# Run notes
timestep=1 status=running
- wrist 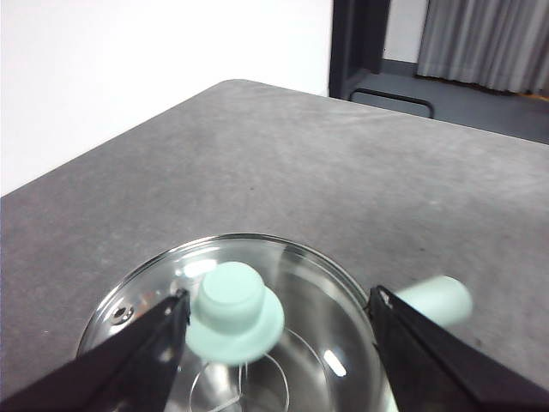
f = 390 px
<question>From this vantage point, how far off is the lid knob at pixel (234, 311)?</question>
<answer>17.3cm</answer>
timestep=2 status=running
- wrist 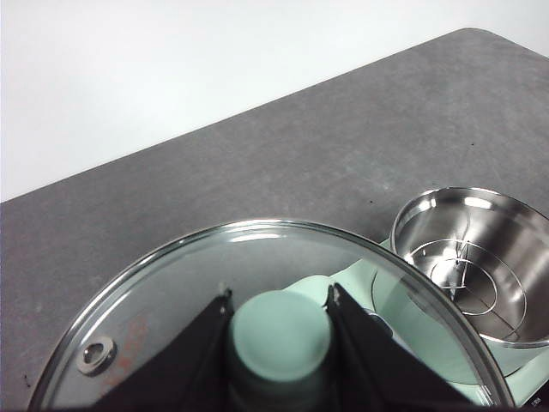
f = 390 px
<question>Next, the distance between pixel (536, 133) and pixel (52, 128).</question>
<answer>74.9cm</answer>
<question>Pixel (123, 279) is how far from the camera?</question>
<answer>16.1cm</answer>
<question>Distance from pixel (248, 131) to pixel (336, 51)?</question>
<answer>23.9cm</answer>
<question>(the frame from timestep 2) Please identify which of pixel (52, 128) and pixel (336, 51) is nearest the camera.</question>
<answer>pixel (52, 128)</answer>
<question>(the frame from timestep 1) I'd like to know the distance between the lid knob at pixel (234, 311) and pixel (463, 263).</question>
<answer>36.5cm</answer>
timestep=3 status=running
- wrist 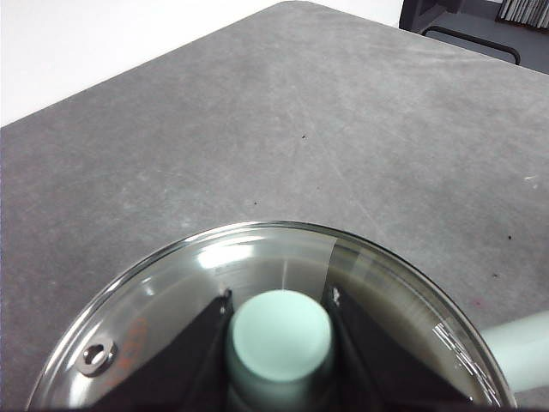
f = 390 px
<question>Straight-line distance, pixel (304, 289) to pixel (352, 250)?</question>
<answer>2.8cm</answer>
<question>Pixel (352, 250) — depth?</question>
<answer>17.6cm</answer>
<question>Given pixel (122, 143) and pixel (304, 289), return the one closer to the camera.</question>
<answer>pixel (304, 289)</answer>
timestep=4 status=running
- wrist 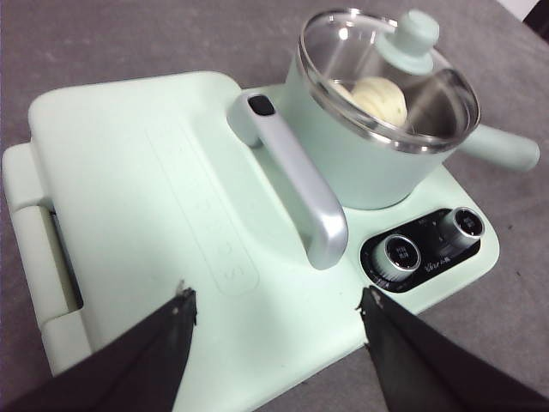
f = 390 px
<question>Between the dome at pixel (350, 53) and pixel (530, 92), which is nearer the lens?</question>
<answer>the dome at pixel (350, 53)</answer>
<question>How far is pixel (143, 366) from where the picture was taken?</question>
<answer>8.5cm</answer>
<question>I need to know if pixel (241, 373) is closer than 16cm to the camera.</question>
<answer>no</answer>
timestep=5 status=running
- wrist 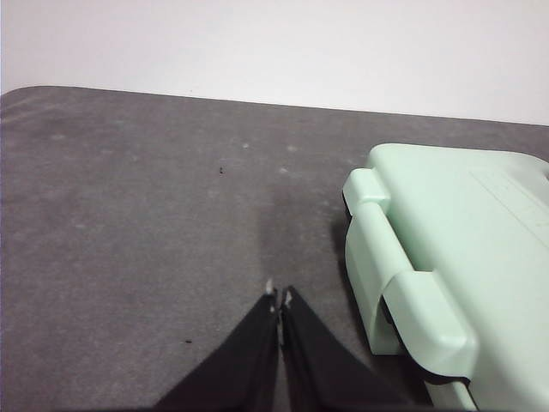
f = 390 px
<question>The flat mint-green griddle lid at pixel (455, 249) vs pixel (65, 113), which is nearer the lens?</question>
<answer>the flat mint-green griddle lid at pixel (455, 249)</answer>
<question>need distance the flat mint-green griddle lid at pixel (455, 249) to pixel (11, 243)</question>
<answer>33.6cm</answer>
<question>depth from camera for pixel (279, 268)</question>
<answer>32.8cm</answer>
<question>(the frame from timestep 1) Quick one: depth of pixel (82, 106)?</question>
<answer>60.7cm</answer>
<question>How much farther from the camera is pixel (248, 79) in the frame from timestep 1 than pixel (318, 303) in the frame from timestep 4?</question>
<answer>72.5cm</answer>
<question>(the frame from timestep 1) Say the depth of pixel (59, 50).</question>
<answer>55.1cm</answer>
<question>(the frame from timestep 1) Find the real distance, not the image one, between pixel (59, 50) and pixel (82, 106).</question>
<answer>8.6cm</answer>
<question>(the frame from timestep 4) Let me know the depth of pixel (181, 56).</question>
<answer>47.4cm</answer>
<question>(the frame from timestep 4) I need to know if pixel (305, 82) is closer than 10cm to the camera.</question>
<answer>no</answer>
